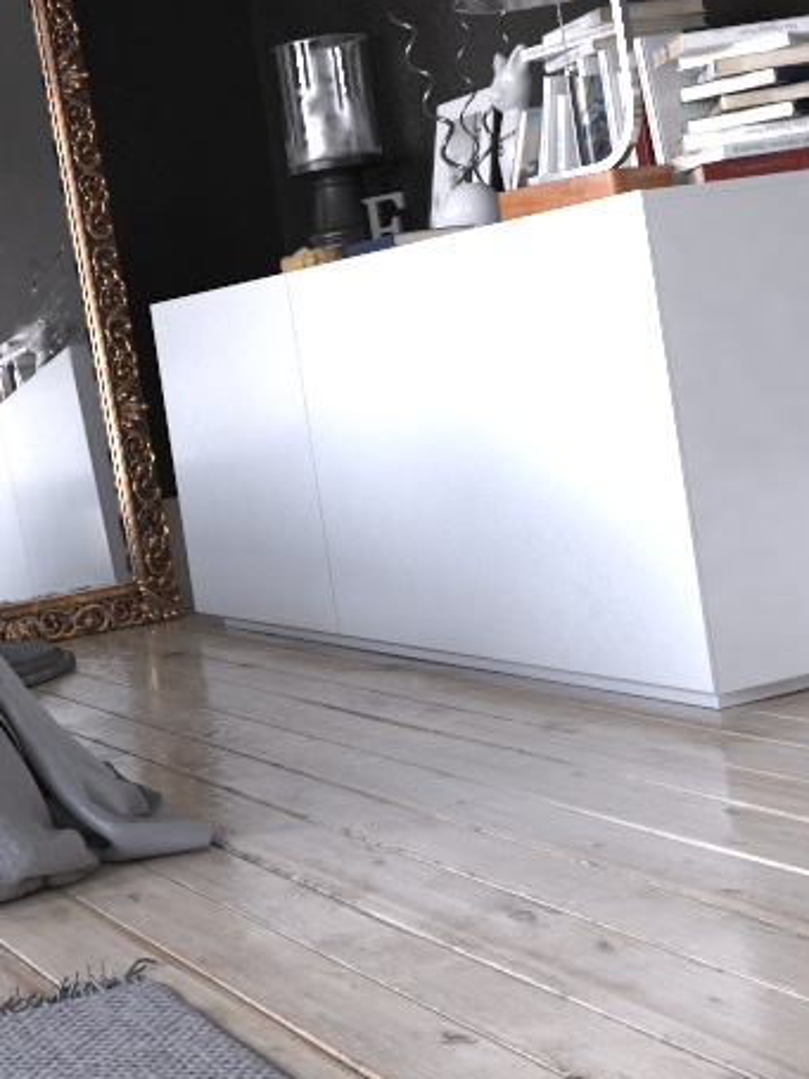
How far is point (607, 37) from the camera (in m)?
4.194
